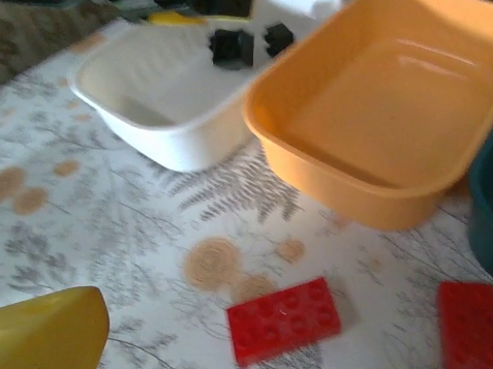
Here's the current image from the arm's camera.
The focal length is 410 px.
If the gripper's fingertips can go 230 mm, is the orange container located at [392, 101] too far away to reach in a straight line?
Yes
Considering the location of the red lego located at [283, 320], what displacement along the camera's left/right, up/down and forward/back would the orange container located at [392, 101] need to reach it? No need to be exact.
94 mm to the left, then 145 mm down, then 140 mm back
